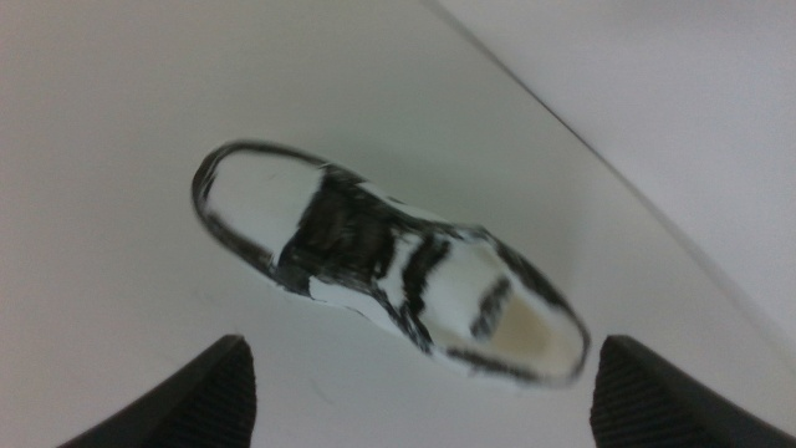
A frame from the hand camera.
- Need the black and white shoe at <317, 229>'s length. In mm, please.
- 159 mm
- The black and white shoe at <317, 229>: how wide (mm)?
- 42 mm
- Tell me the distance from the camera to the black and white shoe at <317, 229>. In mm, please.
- 201 mm
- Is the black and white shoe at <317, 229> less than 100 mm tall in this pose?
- yes
